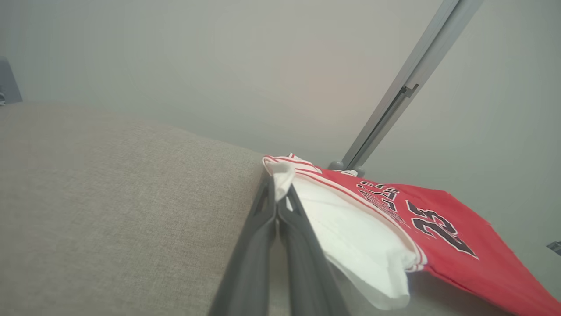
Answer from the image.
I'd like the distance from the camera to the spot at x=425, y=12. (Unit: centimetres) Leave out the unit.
43.1
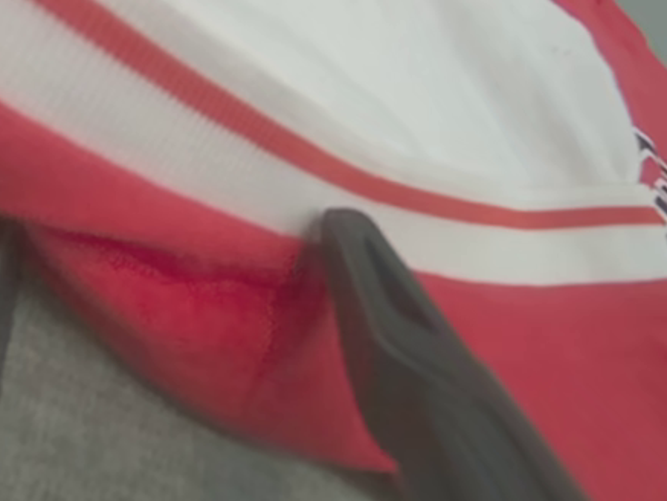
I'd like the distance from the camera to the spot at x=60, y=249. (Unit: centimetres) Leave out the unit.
8.4
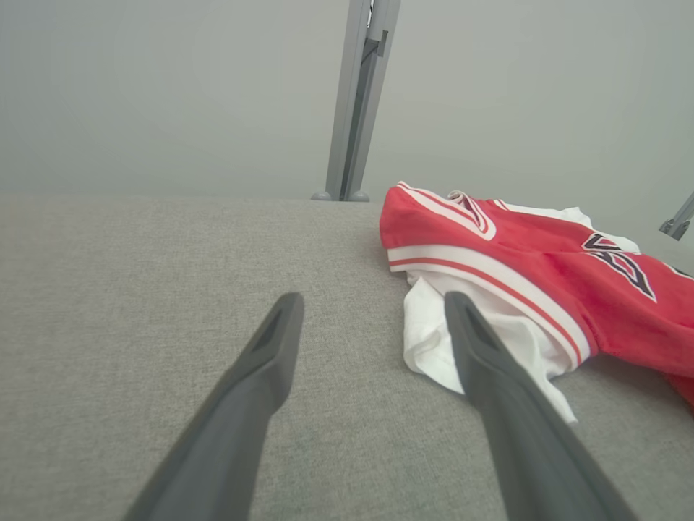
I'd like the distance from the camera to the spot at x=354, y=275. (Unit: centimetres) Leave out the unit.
25.5
